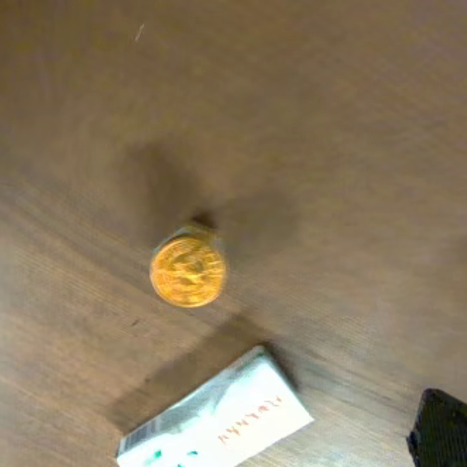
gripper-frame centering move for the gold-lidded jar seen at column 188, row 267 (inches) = left by 0.2, down by 1.7
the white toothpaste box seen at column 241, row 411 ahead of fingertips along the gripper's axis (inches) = 5.5
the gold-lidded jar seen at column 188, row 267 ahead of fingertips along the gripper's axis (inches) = 5.8
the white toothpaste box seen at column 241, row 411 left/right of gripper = right
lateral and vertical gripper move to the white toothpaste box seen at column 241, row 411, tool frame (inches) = right by 1.1, down by 5.5
